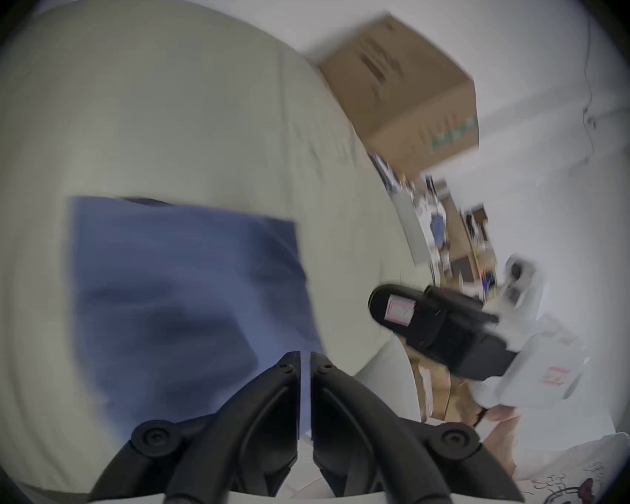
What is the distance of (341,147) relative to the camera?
513mm

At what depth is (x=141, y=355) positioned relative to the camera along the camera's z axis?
98 millimetres

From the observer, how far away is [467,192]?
7.610 feet

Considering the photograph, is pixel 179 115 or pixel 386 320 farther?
pixel 179 115

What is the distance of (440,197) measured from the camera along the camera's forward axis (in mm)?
1527

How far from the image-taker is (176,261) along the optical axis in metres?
0.14

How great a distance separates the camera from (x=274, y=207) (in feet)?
0.85

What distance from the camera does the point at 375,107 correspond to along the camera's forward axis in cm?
65.6

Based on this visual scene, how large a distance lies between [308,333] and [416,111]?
2.499 feet

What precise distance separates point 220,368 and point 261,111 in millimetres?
381

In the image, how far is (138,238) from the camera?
0.407 feet

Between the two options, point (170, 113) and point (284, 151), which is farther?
point (284, 151)

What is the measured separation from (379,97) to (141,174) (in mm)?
825

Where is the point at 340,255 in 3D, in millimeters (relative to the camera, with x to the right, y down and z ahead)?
(42, 5, 336)

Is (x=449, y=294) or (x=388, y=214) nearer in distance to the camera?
(x=449, y=294)

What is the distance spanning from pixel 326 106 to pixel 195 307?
0.69 metres

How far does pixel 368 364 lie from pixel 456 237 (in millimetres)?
1594

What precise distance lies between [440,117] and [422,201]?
1.141ft

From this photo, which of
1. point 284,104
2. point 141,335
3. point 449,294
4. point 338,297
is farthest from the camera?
point 284,104

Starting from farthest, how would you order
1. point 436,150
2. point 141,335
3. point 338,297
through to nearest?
point 436,150, point 338,297, point 141,335

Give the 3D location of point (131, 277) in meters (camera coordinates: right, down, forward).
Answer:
(-0.132, 0.016, 0.112)

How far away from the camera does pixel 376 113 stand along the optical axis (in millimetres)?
656

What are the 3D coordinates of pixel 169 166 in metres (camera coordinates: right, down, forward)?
(-0.146, -0.089, 0.167)
